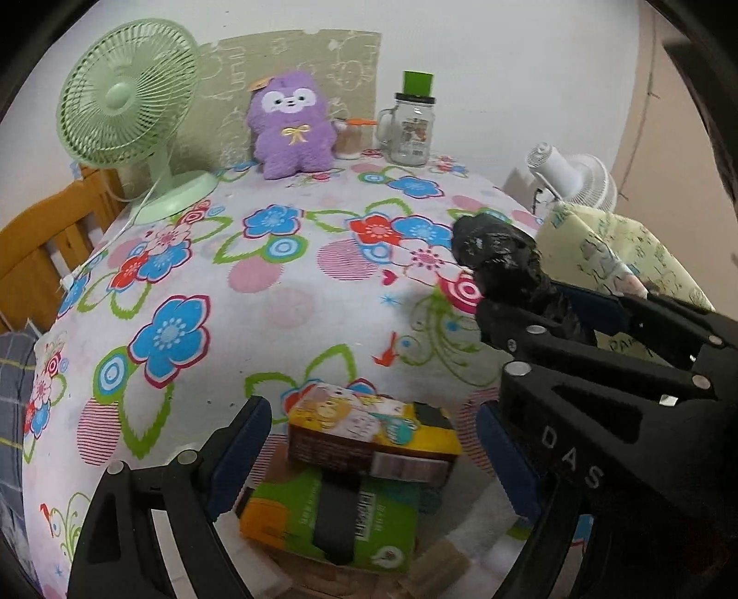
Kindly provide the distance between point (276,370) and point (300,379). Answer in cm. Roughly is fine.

About 2 centimeters, straight-line.

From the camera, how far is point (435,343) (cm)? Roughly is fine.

I'd say 20 centimeters.

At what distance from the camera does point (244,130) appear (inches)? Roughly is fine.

Point (244,130) sits about 17 inches away.

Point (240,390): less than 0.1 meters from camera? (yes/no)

No

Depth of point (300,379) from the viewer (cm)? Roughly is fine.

18 centimeters, roughly.

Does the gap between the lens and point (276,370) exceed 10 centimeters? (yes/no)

Yes

